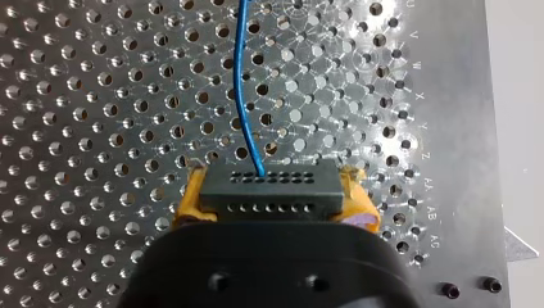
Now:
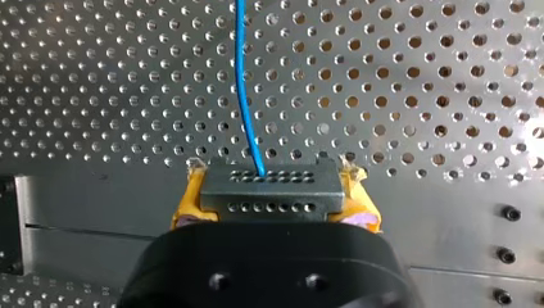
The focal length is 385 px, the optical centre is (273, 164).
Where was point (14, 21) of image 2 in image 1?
out of view
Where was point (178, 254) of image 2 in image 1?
on the gripper
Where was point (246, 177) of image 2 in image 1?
on the gripper
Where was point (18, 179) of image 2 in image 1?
out of view
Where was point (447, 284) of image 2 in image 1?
out of view
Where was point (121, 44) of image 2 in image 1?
out of view
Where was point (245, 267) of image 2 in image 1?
on the gripper
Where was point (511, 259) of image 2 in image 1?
out of view
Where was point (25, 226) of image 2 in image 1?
out of view
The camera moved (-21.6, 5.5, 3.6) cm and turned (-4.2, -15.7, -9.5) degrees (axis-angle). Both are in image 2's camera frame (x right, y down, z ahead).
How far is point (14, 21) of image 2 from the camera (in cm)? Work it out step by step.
Match in image 1: out of view, so can't triangulate
Estimated depth ≈ 36.0 cm
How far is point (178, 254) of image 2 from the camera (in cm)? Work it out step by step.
Match in image 1: it moves with the camera, so can't triangulate
Estimated depth ≈ 7.9 cm
